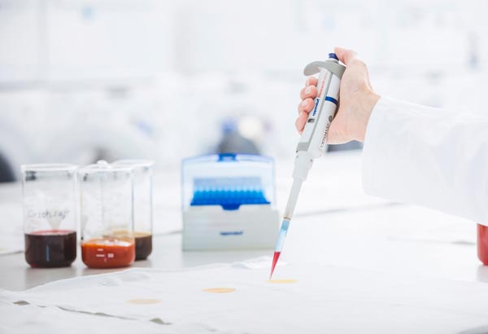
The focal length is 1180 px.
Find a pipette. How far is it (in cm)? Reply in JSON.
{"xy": [311, 136], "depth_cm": 144.0}
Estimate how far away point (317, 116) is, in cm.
145.1
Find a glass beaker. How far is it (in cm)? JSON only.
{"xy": [106, 215], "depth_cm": 151.5}
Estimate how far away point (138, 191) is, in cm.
158.8
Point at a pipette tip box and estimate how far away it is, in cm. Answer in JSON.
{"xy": [228, 202], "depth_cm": 162.8}
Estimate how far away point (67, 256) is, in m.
1.500
